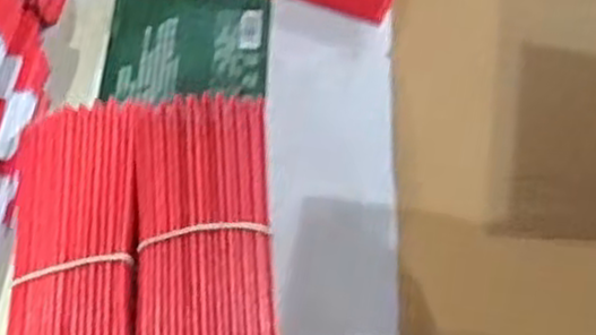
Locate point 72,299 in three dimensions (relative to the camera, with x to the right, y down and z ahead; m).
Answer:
(-0.084, 0.049, 0.314)

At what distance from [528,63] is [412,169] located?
0.541 feet

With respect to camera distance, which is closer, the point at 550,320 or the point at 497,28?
the point at 550,320

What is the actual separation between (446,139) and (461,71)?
8.1 cm

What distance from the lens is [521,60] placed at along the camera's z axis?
0.892 metres

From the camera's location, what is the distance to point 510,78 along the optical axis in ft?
2.912

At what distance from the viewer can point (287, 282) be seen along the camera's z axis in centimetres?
83.0

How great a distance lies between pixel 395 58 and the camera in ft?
3.047

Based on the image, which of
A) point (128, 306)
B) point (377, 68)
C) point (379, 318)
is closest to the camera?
point (128, 306)

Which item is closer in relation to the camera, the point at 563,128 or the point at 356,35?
the point at 563,128

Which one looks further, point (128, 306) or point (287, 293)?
point (287, 293)

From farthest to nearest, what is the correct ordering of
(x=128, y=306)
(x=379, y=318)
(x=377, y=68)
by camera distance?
(x=377, y=68) → (x=379, y=318) → (x=128, y=306)

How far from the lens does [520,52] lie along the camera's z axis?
897 mm

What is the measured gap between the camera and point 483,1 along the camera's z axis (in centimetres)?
94.7

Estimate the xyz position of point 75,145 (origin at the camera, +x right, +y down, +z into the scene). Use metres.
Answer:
(-0.092, -0.009, 0.343)

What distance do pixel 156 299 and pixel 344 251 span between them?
0.529 metres

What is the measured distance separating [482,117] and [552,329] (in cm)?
22.0

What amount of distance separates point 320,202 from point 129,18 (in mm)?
312

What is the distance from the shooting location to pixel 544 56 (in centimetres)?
88.7

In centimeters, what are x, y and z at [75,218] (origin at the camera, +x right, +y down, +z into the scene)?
(-8.8, 2.0, 32.9)

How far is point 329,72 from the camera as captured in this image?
0.920 meters

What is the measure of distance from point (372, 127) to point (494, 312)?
8.71 inches

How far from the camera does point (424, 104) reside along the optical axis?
35.41 inches
